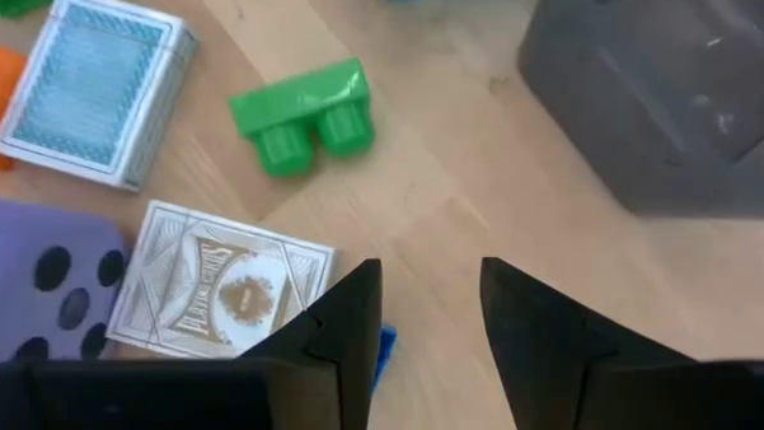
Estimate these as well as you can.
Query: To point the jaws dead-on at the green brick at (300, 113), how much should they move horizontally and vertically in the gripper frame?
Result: The sideways and vertical offset from the gripper's axis to the green brick at (300, 113) is 5.1 centimeters to the left and 2.8 centimeters up.
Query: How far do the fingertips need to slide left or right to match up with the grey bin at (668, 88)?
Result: Roughly 8.5 centimeters to the right for the grey bin at (668, 88).
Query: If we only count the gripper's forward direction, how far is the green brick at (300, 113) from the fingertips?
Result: It's 9.2 centimeters.
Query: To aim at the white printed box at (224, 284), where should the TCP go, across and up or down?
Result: Move the gripper 8.5 centimeters to the left and 4.3 centimeters down.
